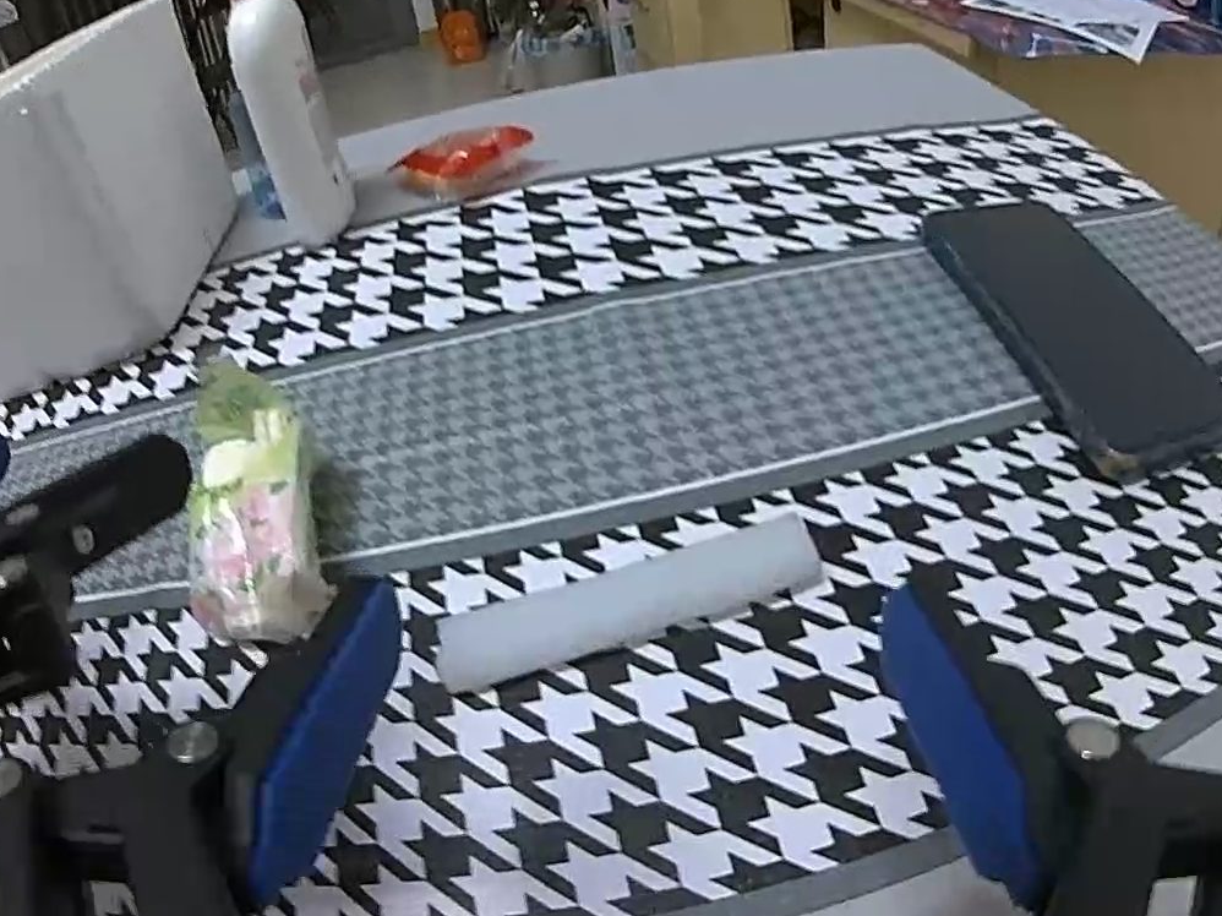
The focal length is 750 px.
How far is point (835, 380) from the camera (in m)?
0.268
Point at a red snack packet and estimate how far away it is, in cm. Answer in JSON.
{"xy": [457, 163], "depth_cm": 39.7}
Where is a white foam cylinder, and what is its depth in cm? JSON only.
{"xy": [491, 644], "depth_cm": 19.1}
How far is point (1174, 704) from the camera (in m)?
0.155
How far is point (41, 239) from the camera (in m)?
0.270
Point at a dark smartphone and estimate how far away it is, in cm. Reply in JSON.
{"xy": [1103, 356], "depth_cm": 24.2}
